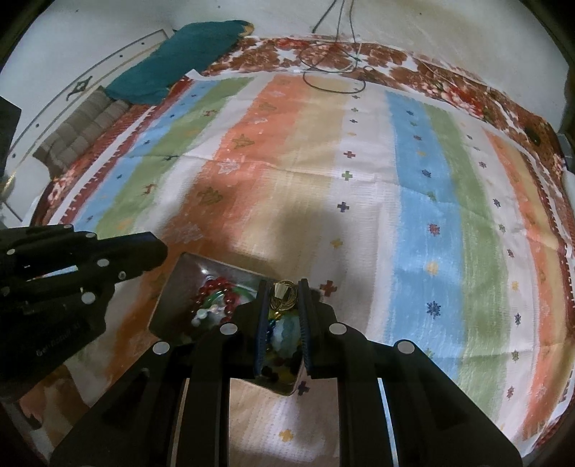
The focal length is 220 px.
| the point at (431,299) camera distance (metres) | 0.22 |
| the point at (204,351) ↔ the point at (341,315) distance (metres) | 0.18 |
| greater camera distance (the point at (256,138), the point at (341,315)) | point at (256,138) |
